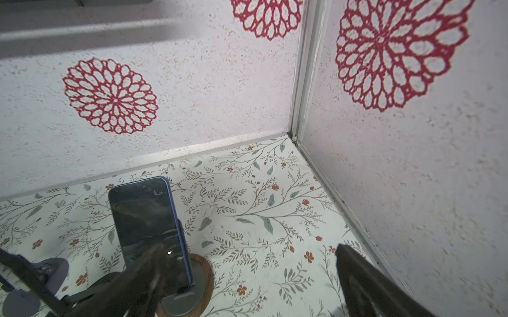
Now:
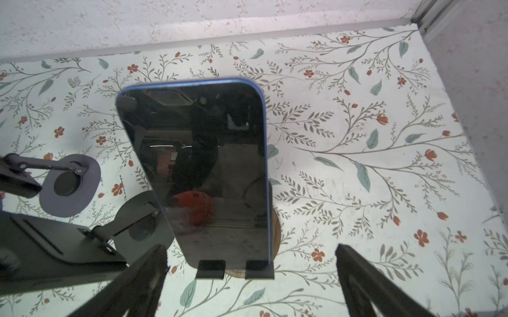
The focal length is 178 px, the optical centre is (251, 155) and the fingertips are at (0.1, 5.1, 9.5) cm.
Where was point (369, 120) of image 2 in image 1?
[268, 189]
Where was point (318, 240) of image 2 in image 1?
[241, 278]
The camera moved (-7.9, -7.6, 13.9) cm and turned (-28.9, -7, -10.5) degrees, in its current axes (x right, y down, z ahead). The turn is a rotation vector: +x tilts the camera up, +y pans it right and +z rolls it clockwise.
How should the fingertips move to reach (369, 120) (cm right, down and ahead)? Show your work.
Match in image 1: (268, 189)
Lens distortion: small
Corrected for the turn = (268, 189) rotated by (28.9, 7, 10.5) degrees = (293, 102)
Parallax in x = 293 − 369 = -76 px
Pixels from centre = 293 − 251 = 42 px
Depth = (focal length × move right − pixels from centre × move ahead) / parallax = (178 × (-7.9) − 42 × 13.9) / (-76) = (-1406.2 − 583.8) / (-76) = -1990 / (-76) = 26.2 cm
Right of the camera ≈ 17.4 cm
Down from the camera ≈ -4.7 cm
Offset = (right, down, depth) − fingertips = (17.4, -4.7, 26.2) − (0.1, 5.1, 9.5) = (17.3, -9.8, 16.7) cm
Is that point where the fingertips would close? no
